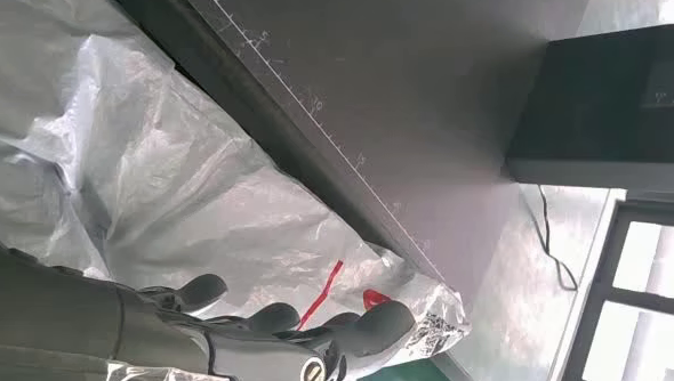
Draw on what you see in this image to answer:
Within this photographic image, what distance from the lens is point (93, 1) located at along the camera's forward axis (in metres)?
0.178

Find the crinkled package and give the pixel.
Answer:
[139,185]

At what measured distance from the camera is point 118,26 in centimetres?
18.4

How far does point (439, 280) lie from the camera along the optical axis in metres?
0.329

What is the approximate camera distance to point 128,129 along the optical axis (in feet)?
0.621

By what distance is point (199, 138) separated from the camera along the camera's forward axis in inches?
8.19
